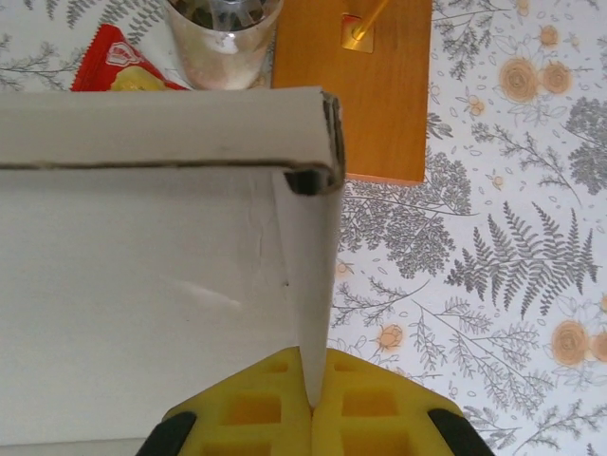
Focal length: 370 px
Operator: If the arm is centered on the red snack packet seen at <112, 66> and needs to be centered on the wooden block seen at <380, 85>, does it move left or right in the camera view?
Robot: Right.
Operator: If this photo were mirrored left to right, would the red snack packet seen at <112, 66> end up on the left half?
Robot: No.
